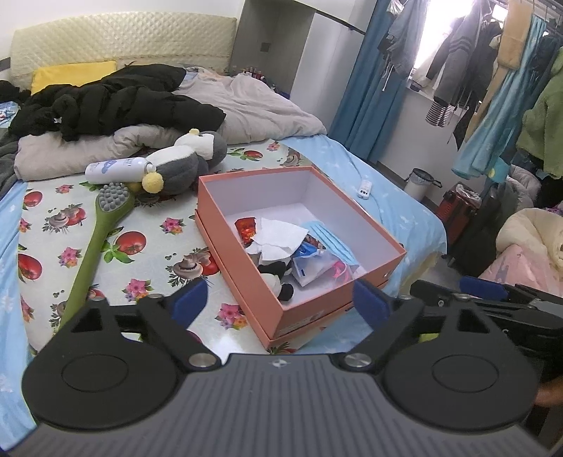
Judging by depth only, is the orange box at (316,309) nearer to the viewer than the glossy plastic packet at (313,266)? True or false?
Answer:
true
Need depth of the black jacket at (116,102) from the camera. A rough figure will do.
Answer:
0.66m from the camera.
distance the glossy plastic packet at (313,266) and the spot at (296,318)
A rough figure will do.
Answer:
0.16m or so.
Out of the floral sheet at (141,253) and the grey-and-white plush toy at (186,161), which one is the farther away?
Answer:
Farther: the grey-and-white plush toy
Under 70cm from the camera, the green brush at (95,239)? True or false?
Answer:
true
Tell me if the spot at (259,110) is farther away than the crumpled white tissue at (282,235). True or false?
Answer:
true
